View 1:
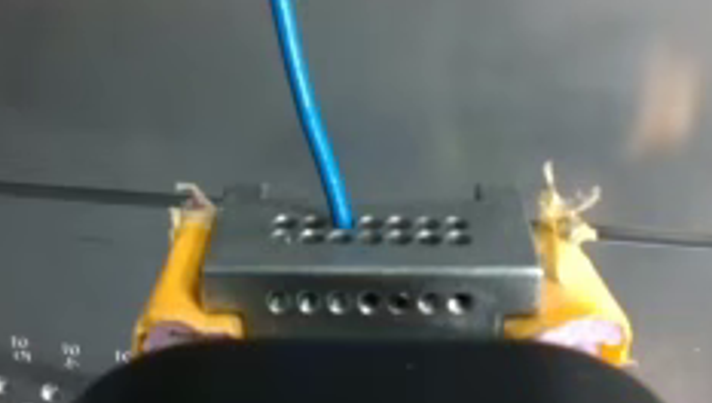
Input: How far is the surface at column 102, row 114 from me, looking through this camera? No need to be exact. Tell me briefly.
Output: 11 inches, roughly.
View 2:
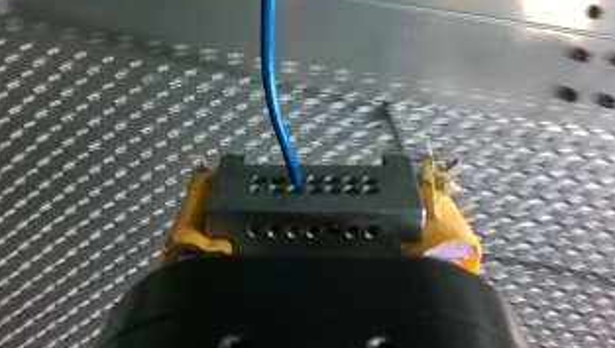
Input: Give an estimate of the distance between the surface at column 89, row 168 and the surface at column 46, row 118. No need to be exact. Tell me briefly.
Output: roughly 2 inches
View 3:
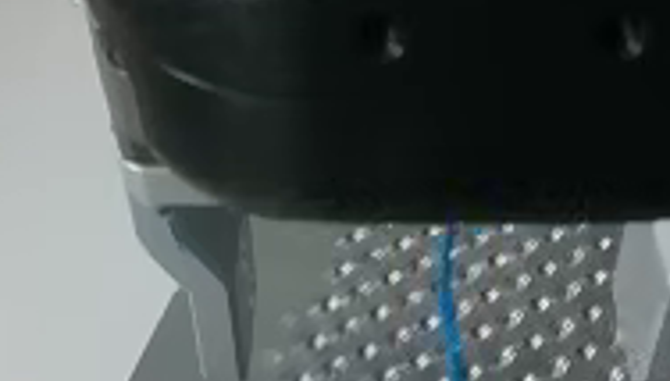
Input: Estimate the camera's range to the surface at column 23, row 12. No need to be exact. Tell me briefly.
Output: The camera is 72 inches from the surface at column 23, row 12.
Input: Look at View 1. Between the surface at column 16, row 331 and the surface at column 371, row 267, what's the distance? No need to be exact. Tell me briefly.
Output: They're about 9 inches apart.
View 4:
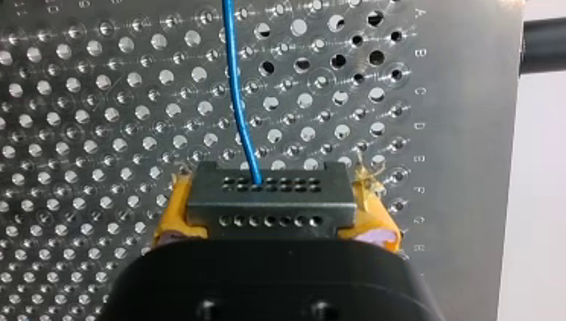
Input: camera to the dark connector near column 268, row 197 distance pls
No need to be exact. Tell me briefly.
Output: About 5 inches.
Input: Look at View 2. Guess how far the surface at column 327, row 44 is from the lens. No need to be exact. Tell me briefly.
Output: Approximately 18 inches.
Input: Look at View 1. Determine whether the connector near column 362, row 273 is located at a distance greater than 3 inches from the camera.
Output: yes
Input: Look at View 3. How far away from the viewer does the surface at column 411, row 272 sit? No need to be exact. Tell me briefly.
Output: Roughly 17 inches from the viewpoint.
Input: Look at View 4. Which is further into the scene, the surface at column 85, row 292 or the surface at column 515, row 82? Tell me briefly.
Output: The surface at column 85, row 292 is farther.
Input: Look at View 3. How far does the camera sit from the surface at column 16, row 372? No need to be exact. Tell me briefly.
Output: Roughly 52 inches from the viewpoint.
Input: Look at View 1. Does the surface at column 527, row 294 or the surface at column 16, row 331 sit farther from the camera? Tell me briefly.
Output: The surface at column 16, row 331 lies farther out.
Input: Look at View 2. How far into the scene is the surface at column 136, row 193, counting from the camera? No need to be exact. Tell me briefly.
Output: About 20 inches.
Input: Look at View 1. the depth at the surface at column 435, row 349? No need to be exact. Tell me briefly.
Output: It's roughly 4 inches from the lens.
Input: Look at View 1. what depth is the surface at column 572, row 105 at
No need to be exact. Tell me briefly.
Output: The camera is 9 inches from the surface at column 572, row 105.
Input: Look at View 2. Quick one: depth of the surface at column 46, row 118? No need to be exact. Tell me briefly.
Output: It's roughly 19 inches from the lens.
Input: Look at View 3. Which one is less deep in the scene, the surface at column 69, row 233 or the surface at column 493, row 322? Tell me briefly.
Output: The nearer one is the surface at column 493, row 322.
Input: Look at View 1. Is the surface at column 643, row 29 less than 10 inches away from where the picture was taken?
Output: yes
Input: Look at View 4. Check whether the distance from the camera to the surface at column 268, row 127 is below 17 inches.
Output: yes
